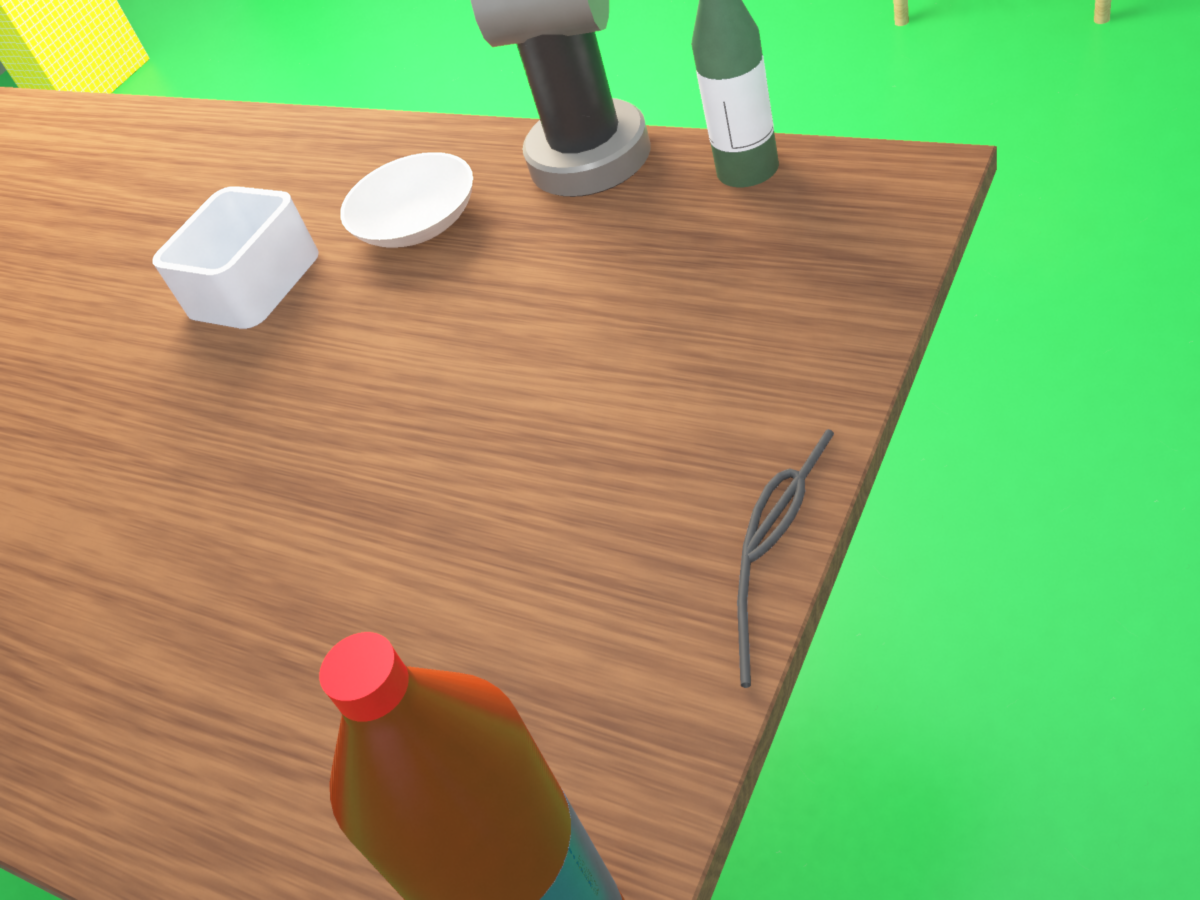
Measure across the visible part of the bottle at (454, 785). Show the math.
Real span ≈ 8.4 cm
Edges: (353, 844), (533, 741)
Span in the image = √((533 − 353)² + (844 − 741)²) = 207 px
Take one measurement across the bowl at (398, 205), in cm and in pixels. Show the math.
Real span ≈ 13.7 cm
Edges: (349, 231), (470, 170)
Span in the image = √((470 − 349)² + (231 − 170)²) = 136 px
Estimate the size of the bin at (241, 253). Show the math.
Real span ≈ 15.2 cm
Edges: (185, 312), (292, 201)
Span in the image = √((292 − 185)² + (312 − 201)²) = 154 px
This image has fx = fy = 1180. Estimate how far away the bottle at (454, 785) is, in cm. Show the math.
Depth = focal length × real span ÷ span in the image = 1180 × 8.4 ÷ 207 = 47.9 cm
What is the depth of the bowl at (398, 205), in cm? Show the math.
Depth = focal length × real span ÷ span in the image = 1180 × 13.7 ÷ 136 = 118.9 cm
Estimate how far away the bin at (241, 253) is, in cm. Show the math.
Depth = focal length × real span ÷ span in the image = 1180 × 15.2 ÷ 154 = 116.5 cm
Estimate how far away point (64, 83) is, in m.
2.942
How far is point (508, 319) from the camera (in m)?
1.060
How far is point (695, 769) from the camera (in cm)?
72.7
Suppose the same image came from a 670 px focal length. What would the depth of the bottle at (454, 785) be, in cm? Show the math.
Depth = focal length × real span ÷ span in the image = 670 × 8.4 ÷ 207 = 27.2 cm
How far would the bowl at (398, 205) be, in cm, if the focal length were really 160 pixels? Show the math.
Depth = focal length × real span ÷ span in the image = 160 × 13.7 ÷ 136 = 16.1 cm
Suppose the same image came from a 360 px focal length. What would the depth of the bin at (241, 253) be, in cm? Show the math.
Depth = focal length × real span ÷ span in the image = 360 × 15.2 ÷ 154 = 35.5 cm
